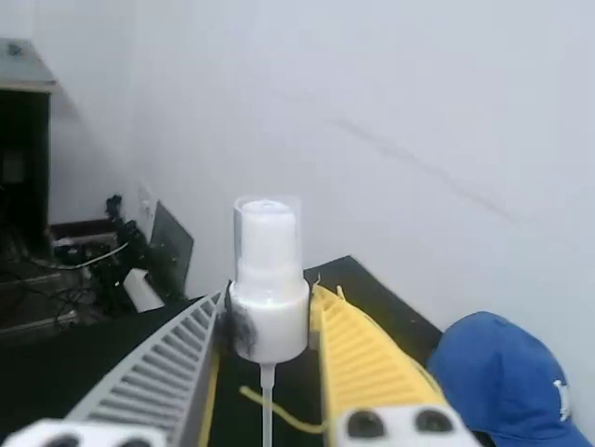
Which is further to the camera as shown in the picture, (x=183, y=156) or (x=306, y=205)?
(x=183, y=156)

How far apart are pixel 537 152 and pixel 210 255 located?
88.0 centimetres

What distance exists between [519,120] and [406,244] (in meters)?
0.277

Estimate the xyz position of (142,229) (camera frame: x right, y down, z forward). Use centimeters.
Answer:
(-52.5, 4.2, 153.3)

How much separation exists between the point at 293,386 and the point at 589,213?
1.546 feet

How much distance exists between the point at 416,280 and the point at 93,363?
546mm

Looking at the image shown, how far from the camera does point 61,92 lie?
4.838ft

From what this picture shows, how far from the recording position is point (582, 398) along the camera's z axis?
60.9 cm

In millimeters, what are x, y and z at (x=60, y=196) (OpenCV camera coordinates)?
(-869, -83, 1626)

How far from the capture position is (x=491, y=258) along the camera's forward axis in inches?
26.88

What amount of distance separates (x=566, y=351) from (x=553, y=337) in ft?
0.081

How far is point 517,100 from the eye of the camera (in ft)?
2.061

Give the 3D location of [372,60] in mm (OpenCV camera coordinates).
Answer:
(156, -292, 786)

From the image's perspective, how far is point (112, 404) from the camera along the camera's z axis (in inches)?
3.15

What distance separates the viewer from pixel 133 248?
154.6 cm

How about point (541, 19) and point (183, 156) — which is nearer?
point (541, 19)

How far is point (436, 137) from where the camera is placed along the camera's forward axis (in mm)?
721

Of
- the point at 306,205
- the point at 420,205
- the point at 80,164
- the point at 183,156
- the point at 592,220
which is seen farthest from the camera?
the point at 80,164

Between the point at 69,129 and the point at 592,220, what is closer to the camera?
the point at 592,220

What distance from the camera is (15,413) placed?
45.2 cm

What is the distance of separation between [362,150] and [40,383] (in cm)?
63.7

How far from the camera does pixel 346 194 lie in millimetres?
869

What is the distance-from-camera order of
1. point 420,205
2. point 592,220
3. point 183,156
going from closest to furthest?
1. point 592,220
2. point 420,205
3. point 183,156
